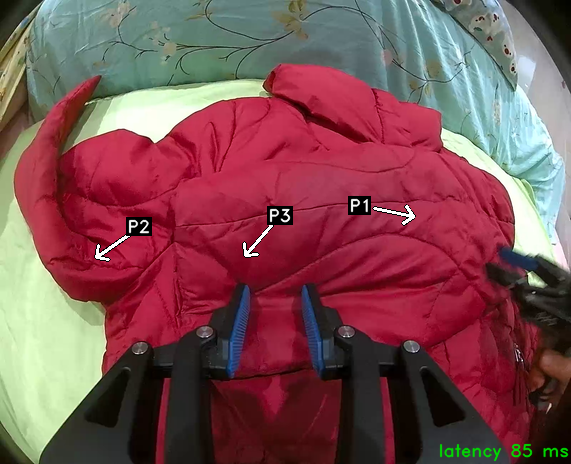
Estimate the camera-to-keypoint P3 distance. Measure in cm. 11.8
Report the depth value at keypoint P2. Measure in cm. 10.4
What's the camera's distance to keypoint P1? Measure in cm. 12.6
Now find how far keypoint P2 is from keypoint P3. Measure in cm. 9.8
